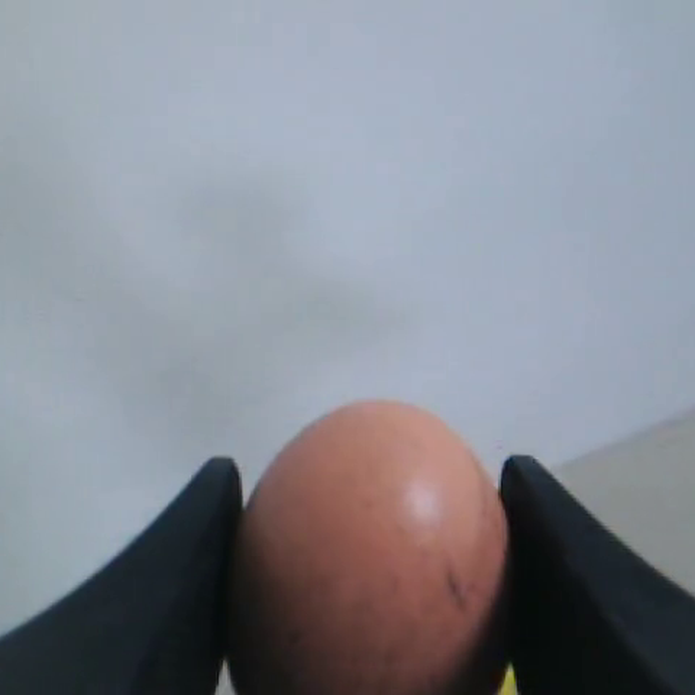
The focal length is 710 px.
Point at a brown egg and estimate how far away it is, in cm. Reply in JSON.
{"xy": [368, 568], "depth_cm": 8.3}
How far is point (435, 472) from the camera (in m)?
0.089
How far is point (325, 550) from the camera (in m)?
0.085
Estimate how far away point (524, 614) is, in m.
0.103
